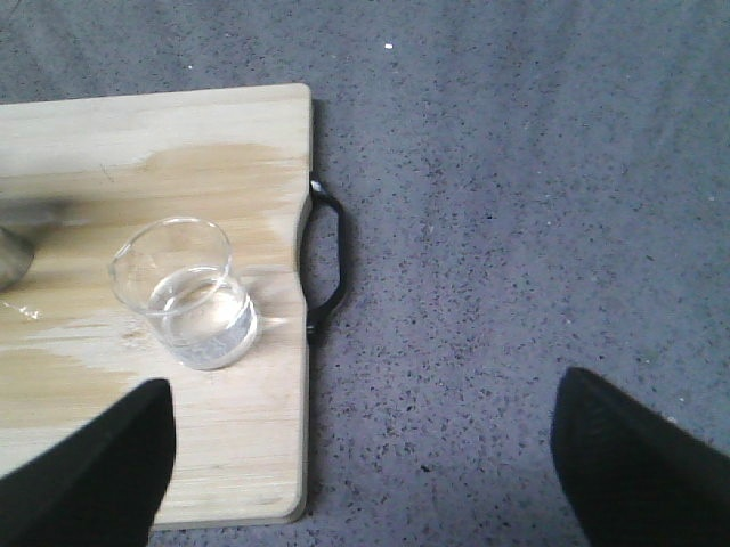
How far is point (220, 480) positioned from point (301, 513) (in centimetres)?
3.7

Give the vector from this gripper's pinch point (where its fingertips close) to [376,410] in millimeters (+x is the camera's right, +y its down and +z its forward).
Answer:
(3, 39, 150)

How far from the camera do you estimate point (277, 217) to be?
0.32m

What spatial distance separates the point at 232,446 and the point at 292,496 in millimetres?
35

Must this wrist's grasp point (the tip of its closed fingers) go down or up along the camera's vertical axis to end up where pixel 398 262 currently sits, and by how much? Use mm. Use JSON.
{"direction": "up", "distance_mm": 31}

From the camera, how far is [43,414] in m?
0.26

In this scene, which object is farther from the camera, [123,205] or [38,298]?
[123,205]

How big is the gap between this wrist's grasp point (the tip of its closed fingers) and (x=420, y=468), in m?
0.15

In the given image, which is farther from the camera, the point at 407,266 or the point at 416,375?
the point at 407,266

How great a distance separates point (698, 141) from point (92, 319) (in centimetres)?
37.5

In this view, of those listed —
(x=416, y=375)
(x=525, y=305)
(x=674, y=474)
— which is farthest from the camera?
(x=525, y=305)

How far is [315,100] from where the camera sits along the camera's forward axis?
405mm

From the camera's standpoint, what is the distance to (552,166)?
13.97 inches

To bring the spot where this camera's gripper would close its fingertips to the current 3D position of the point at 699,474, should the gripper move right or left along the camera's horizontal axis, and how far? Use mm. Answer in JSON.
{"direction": "right", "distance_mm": 44}

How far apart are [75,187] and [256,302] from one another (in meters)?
0.15

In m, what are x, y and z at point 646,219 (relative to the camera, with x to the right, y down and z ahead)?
(0.161, -0.025, 0.327)

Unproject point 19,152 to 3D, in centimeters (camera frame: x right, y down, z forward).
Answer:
(-22.4, -7.0, 36.2)

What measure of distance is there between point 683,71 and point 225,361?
1.216ft

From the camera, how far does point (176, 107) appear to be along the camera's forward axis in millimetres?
380

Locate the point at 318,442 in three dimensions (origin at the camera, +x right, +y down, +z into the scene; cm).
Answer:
(-2.3, 8.4, 25.9)

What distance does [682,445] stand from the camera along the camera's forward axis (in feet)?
0.27

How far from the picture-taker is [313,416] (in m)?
0.27

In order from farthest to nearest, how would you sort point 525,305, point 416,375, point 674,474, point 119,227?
1. point 119,227
2. point 525,305
3. point 416,375
4. point 674,474

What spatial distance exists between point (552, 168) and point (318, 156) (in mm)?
151

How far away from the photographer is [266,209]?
1.061 feet

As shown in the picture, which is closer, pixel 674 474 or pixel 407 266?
pixel 674 474

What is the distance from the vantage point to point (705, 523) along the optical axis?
0.225ft
